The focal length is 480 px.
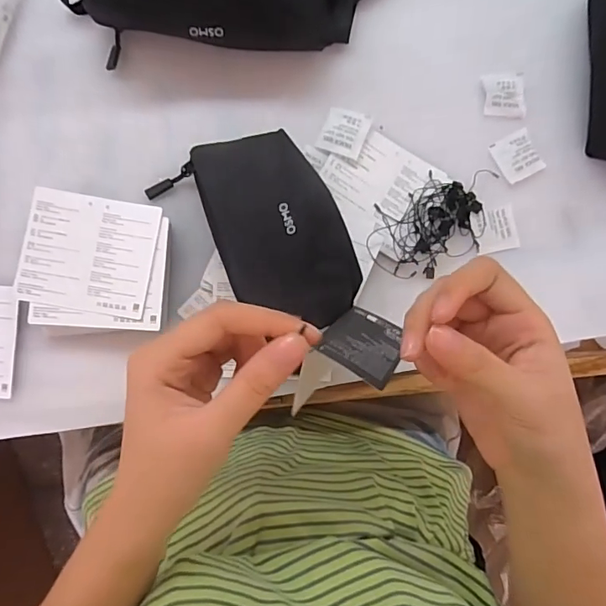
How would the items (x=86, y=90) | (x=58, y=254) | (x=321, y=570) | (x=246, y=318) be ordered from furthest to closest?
(x=86, y=90) > (x=58, y=254) > (x=321, y=570) > (x=246, y=318)

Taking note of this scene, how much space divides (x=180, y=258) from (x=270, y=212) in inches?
3.84

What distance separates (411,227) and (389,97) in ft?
0.40

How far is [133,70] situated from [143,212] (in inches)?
5.42

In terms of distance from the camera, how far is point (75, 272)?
372 mm

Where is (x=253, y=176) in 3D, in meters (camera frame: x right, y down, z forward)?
(-0.038, -0.098, 0.373)

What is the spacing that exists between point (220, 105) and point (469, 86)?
0.23 metres

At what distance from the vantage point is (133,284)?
374 millimetres

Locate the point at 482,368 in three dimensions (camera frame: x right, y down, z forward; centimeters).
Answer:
(8.2, 3.0, 21.9)

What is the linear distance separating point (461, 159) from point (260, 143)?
0.18 meters

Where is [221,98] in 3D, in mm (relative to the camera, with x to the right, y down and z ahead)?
(-73, -182, 427)

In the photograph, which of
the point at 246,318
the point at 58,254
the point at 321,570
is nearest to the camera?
the point at 246,318

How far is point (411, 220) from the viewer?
418 mm

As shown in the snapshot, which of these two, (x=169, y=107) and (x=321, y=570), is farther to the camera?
(x=169, y=107)

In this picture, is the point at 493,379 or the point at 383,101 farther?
the point at 383,101

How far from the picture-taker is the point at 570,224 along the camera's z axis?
0.45m

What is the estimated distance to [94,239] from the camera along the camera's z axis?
37.6 cm

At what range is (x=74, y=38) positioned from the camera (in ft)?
1.34

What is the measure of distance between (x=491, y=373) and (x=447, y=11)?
14.92 inches

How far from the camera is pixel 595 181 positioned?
442mm

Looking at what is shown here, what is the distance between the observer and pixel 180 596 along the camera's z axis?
0.25 meters

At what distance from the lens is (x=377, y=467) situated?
1.304 ft

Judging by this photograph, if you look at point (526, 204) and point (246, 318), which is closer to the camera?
point (246, 318)
